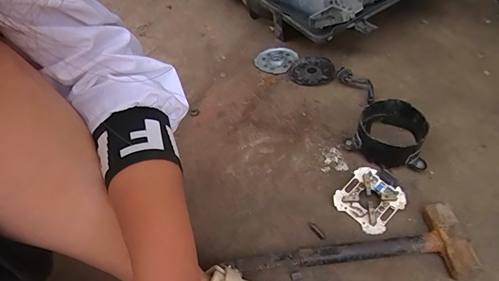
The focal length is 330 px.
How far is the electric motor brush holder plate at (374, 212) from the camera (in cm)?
52.4
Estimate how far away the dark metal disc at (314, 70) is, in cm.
76.9
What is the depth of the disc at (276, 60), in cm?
82.0
